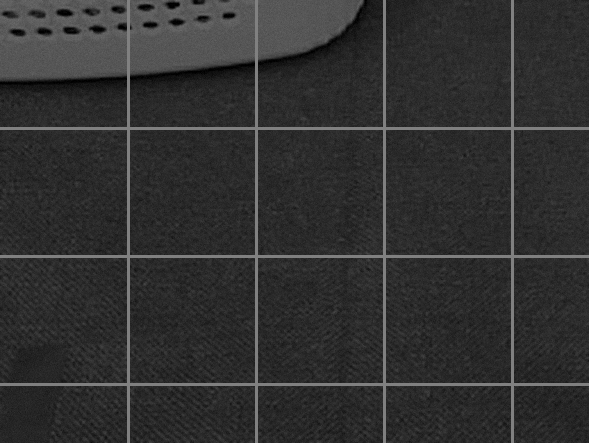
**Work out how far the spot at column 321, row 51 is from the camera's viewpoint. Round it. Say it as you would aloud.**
Eighteen inches

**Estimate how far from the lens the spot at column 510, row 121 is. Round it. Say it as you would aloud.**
Seventeen inches

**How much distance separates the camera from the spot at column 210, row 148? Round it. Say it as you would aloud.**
Eighteen inches

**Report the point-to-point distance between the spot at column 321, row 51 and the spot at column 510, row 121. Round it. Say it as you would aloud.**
Three inches

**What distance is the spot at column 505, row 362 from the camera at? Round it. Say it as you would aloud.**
Fifteen inches

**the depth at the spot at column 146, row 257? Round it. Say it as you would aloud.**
Seventeen inches

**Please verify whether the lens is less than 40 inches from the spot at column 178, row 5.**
Yes

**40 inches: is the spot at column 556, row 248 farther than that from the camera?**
No

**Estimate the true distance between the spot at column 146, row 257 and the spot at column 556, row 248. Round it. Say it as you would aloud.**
Six inches

